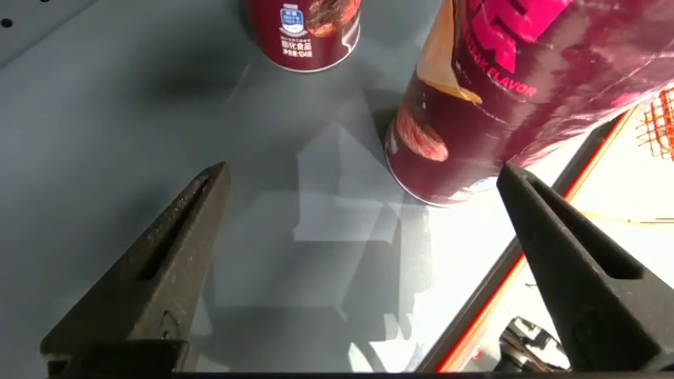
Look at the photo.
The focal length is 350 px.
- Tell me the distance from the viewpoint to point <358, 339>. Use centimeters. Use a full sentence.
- The distance from the camera to point <358, 339> is 16.7 centimeters.
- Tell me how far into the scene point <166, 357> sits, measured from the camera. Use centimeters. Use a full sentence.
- Point <166, 357> appears at a camera distance of 6.0 centimeters.
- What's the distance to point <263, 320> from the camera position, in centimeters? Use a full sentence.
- Point <263, 320> lies at roughly 16.8 centimeters from the camera.
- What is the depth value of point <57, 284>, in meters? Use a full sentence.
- Relative to the camera, point <57, 284> sits at a depth of 0.170 meters.
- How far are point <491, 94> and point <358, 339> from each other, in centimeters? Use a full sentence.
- The direct distance between point <491, 94> and point <358, 339> works out to 12.6 centimeters.
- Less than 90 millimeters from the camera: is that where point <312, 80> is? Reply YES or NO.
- NO.
